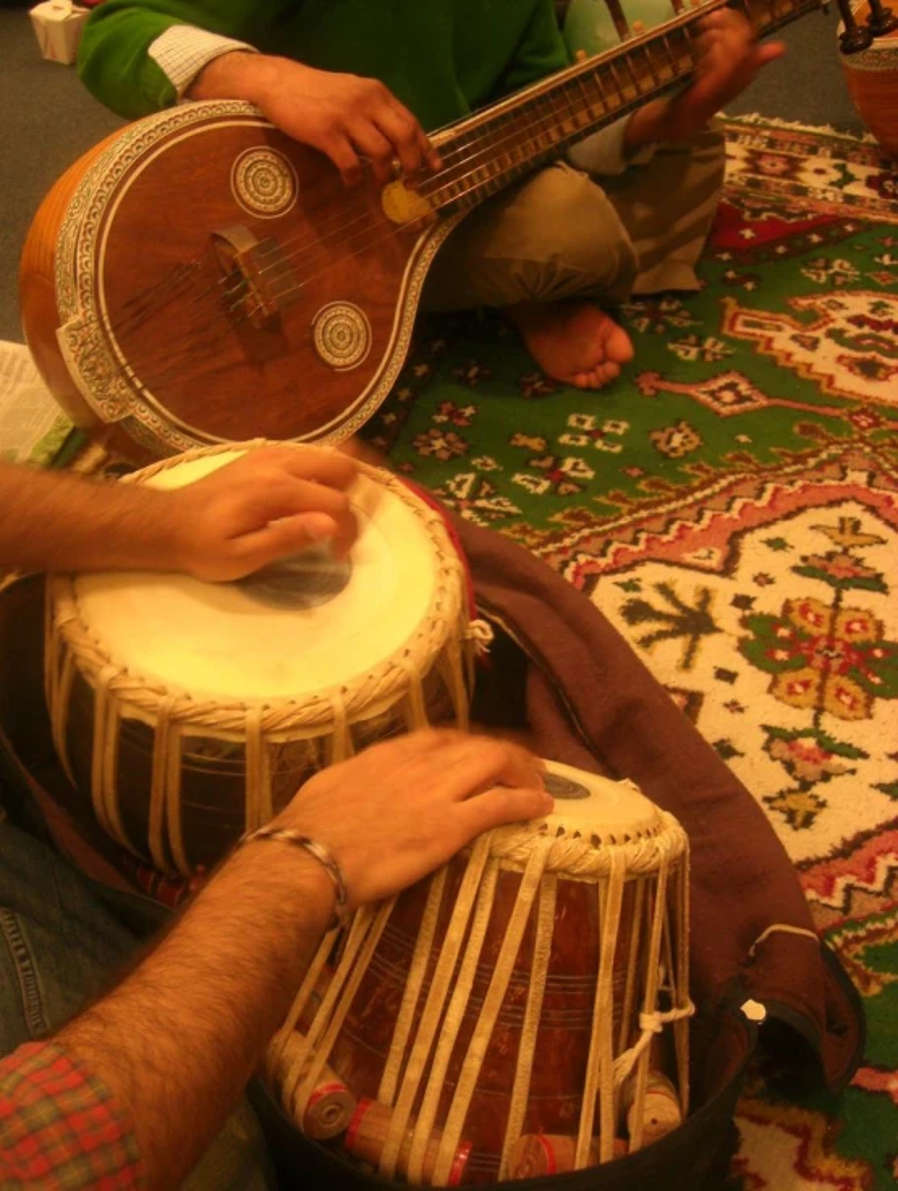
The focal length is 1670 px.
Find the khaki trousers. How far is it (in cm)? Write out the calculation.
Location: (586, 232)
Endpoints: (427, 283), (722, 186)
Apparent size = √((722 − 427)² + (283 − 186)²) = 311 px
Real size ≈ 30.3 cm
Depth = focal length × real size ÷ apparent size = 1670 × 30.3 ÷ 311 = 162.7 cm
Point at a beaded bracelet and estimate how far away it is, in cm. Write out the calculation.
Location: (313, 851)
Endpoints: (259, 827), (347, 898)
Apparent size = √((347 − 259)² + (898 − 827)²) = 113 px
Real size ≈ 6.0 cm
Depth = focal length × real size ÷ apparent size = 1670 × 6.0 ÷ 113 = 88.7 cm
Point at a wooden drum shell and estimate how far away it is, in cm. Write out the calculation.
Location: (508, 999)
Endpoints: (295, 1118), (686, 882)
Apparent size = √((686 − 295)² + (1118 − 882)²) = 457 px
Real size ≈ 25.3 cm
Depth = focal length × real size ÷ apparent size = 1670 × 25.3 ÷ 457 = 92.5 cm
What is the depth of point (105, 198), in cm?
130.1
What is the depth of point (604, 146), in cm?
169.9
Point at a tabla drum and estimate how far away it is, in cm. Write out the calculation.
Location: (249, 672)
Endpoints: (62, 762), (463, 572)
Apparent size = √((463 − 62)² + (762 − 572)²) = 444 px
Real size ≈ 26.6 cm
Depth = focal length × real size ÷ apparent size = 1670 × 26.6 ÷ 444 = 100.0 cm
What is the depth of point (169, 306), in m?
1.331
